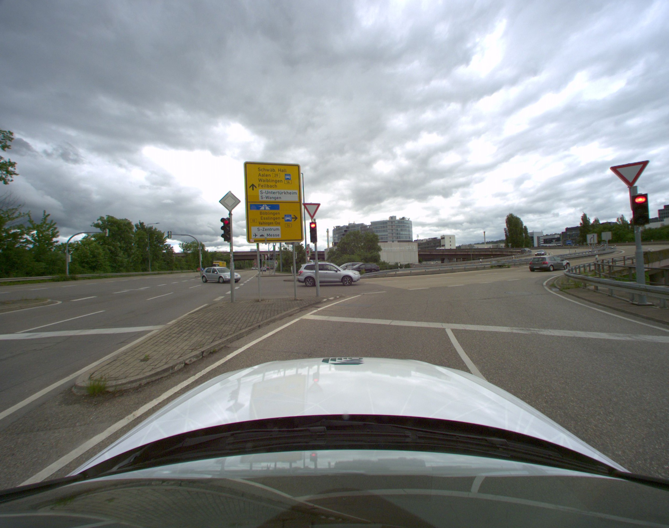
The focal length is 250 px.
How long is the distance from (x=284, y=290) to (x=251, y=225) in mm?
6201

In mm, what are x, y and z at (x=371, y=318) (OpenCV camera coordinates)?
(873, 1499, 6856)

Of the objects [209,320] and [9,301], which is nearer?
[209,320]

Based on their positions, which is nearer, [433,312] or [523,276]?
[433,312]

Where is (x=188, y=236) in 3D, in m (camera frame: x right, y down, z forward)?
(-21.80, -3.79, 36.28)

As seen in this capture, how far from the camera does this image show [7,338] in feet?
18.0

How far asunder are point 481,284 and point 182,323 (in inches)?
619

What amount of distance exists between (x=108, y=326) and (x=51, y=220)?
125ft

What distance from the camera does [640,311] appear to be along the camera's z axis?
262 inches

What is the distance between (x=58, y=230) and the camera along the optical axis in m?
31.0

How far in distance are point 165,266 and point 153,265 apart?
6.81 meters

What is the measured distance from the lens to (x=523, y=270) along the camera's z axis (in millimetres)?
26408

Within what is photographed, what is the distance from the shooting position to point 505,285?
14.8 meters

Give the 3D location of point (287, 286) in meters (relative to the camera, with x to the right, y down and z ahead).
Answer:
(-3.78, 1.73, 18.18)

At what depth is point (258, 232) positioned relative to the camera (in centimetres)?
1006

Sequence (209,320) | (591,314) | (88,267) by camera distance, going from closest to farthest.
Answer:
(209,320)
(591,314)
(88,267)

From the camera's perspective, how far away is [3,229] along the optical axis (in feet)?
83.6

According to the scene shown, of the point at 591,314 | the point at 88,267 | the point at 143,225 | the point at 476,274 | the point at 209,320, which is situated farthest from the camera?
the point at 143,225

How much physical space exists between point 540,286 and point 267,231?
1443 cm

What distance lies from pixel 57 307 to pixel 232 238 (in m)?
7.38

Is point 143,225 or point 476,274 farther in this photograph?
point 143,225

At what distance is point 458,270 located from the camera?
97.3ft

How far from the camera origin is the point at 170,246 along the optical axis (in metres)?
66.3
